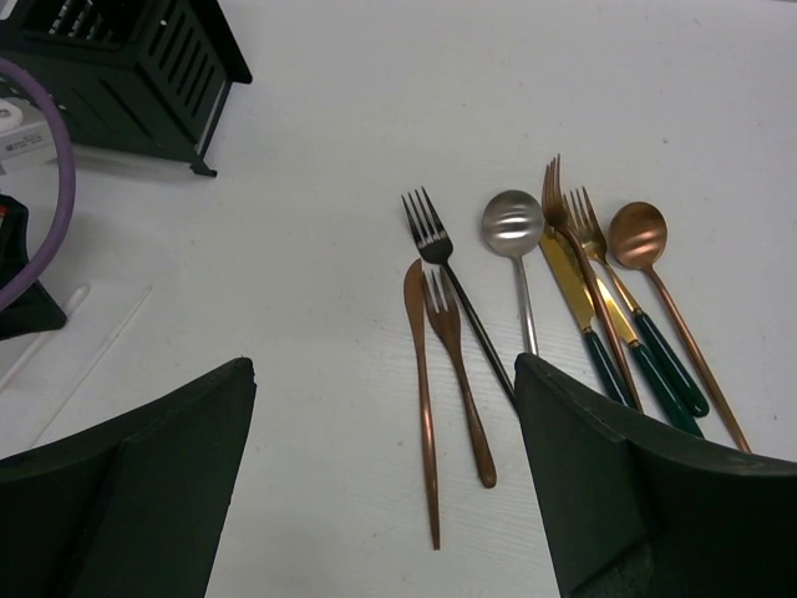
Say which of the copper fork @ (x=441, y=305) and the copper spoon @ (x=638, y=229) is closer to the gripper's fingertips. copper fork
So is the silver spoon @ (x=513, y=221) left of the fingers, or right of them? right
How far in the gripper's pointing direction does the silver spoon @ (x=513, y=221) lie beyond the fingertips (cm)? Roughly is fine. 21
